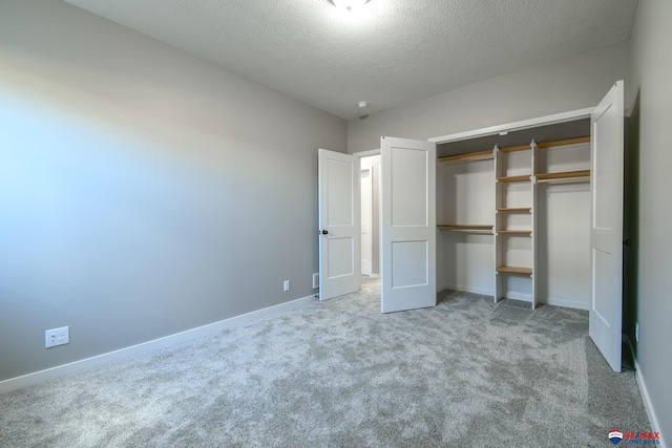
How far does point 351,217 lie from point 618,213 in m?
2.83

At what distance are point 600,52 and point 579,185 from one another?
1.40 m

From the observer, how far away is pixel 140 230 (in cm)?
241

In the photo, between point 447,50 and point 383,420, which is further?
point 447,50

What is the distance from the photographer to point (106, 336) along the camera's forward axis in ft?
7.39

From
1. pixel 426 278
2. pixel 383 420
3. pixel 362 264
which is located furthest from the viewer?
pixel 362 264

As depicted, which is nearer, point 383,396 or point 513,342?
point 383,396

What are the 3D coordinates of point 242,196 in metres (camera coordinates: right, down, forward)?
(-1.00, -0.29, 3.12)

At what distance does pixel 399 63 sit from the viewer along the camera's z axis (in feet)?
9.44

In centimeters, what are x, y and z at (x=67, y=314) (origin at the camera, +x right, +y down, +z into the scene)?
(-192, 65, 210)

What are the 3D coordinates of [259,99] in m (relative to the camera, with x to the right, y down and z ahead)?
(-0.86, -1.40, 3.29)

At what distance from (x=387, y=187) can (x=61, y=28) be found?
300 centimetres

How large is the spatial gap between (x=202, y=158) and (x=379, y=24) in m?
1.94

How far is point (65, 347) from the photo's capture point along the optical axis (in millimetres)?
2088

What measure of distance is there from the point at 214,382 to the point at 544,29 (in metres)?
3.65

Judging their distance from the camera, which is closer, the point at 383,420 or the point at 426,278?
the point at 383,420

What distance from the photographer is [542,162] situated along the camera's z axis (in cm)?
356

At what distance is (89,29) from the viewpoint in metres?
2.17

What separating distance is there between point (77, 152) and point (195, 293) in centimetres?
145

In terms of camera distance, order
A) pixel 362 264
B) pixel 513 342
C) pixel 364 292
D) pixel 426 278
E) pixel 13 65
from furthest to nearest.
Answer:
pixel 362 264 > pixel 364 292 > pixel 426 278 > pixel 513 342 > pixel 13 65

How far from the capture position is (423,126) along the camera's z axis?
375 cm

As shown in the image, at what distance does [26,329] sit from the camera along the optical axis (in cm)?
194

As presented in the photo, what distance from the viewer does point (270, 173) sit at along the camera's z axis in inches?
133
